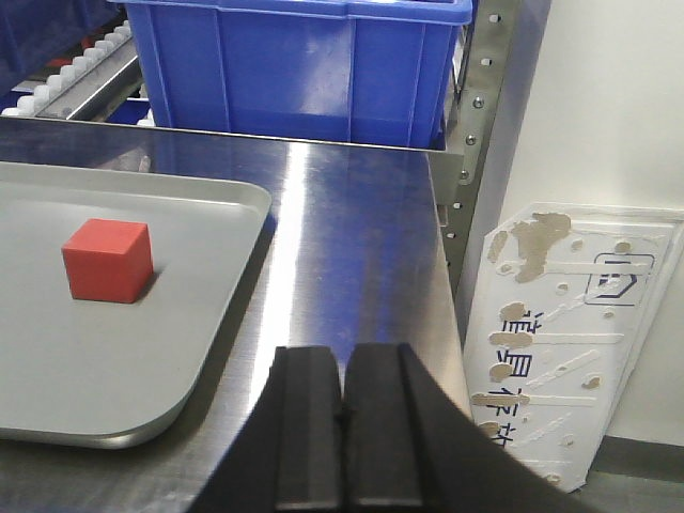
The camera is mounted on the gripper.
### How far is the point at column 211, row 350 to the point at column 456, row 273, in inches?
roughly 23.3 inches

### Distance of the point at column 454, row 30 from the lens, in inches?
roughly 20.0 inches

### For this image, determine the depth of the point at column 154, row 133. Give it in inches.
roughly 22.0 inches

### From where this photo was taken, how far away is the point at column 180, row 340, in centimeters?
roughly 29.2 centimeters

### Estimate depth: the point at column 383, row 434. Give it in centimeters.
roughly 8.4 centimeters

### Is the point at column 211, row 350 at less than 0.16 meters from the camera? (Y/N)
N

